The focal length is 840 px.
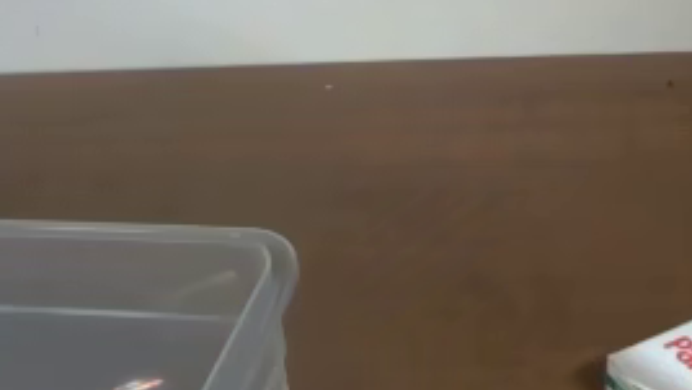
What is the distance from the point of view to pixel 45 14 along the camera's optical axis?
0.663 metres

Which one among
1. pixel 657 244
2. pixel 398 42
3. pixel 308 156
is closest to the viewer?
pixel 657 244

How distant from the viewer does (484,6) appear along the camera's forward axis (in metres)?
0.596

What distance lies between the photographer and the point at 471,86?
1.886 ft

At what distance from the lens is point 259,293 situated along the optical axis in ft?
0.817

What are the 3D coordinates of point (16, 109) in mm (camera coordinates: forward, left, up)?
(633, 225, 61)

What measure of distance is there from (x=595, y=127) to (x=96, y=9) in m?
0.378

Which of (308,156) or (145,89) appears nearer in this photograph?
(308,156)

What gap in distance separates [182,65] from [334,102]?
0.148 metres

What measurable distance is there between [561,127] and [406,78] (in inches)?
5.26

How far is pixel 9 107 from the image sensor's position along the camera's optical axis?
2.097 ft

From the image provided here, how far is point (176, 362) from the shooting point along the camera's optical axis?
0.298 metres

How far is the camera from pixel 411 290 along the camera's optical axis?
0.398 metres

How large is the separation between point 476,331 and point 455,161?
0.151 m

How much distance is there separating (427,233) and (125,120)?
25.6 centimetres

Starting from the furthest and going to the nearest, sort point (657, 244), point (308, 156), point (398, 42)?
point (398, 42) → point (308, 156) → point (657, 244)

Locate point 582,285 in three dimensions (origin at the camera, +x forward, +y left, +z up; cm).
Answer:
(38.0, -11.0, -4.2)

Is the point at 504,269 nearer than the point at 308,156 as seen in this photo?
Yes

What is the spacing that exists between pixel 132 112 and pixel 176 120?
39mm

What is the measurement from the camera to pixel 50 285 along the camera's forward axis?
0.297 m

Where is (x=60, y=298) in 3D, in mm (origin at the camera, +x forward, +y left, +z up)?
(299, 91, -33)

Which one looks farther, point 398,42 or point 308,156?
point 398,42

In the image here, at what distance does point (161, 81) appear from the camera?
0.646m
